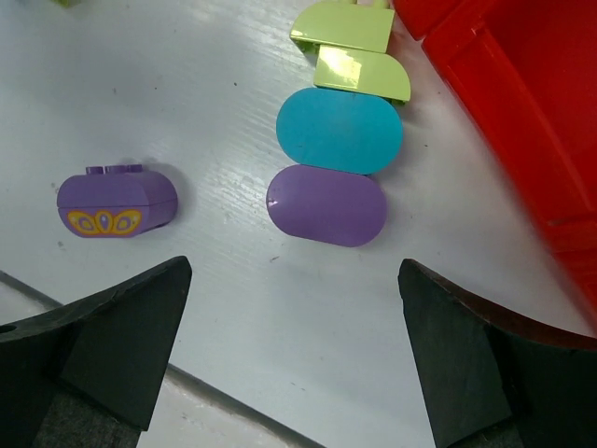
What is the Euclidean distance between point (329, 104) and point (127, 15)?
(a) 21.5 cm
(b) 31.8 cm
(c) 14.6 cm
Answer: c
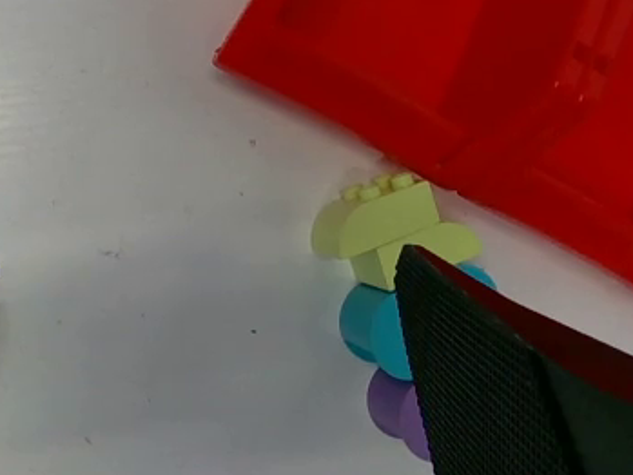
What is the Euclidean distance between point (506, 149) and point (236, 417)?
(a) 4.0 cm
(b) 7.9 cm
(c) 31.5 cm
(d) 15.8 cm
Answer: d
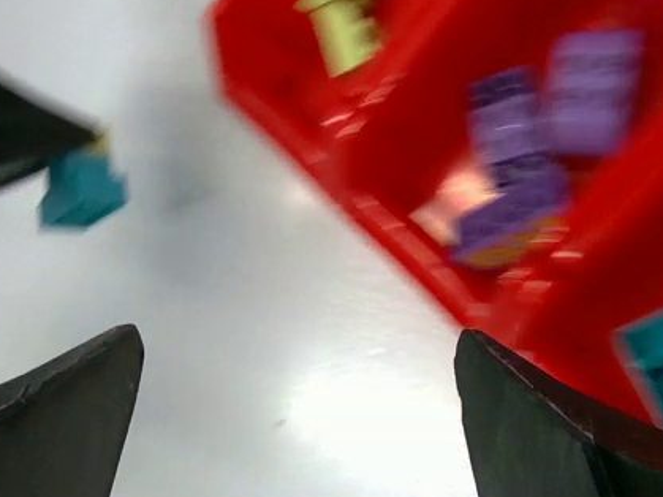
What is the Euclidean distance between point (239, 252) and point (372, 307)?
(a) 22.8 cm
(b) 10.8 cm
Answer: b
